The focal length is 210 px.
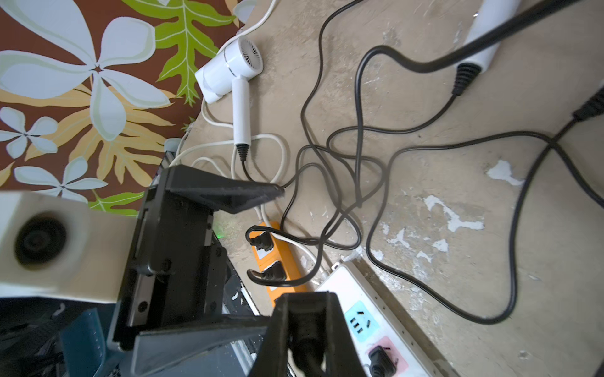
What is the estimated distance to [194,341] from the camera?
117 millimetres

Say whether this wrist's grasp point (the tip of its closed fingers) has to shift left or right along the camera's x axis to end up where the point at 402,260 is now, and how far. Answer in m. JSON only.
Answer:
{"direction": "right", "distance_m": 0.129}

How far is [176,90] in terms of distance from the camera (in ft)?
1.77

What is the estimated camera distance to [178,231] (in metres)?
0.16

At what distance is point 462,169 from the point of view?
0.818 feet

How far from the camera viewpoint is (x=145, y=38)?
1.455ft

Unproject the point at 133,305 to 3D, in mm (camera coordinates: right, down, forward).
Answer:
(-104, 69, 132)

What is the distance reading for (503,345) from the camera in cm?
21.4

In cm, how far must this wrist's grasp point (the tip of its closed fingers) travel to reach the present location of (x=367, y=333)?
20.9

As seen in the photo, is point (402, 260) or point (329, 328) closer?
point (329, 328)

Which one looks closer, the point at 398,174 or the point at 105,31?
the point at 398,174

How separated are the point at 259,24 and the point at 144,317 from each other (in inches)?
20.69

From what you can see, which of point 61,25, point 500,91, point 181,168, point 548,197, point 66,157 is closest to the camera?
point 181,168

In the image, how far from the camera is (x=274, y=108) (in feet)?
1.36

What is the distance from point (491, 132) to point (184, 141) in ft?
2.10

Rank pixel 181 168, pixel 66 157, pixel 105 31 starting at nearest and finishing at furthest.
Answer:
pixel 181 168, pixel 105 31, pixel 66 157

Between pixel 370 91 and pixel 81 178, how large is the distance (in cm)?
67.0

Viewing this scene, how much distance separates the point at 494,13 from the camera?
224 millimetres

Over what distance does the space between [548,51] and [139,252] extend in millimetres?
416

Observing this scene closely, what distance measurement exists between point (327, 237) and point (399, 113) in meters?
0.20

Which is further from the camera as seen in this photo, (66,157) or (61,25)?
(66,157)

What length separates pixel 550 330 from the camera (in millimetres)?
199

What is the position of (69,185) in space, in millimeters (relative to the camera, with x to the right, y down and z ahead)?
(-547, -5, 500)

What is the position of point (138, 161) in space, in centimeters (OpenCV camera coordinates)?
(-44.1, -6.6, 57.5)

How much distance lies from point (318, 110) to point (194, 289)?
30.1 centimetres

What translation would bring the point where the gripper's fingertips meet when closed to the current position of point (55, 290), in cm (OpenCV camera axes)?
(-11.3, -0.7, 0.1)

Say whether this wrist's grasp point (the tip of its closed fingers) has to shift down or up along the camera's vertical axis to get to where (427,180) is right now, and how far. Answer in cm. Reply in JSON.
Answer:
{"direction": "up", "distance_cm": 6.0}
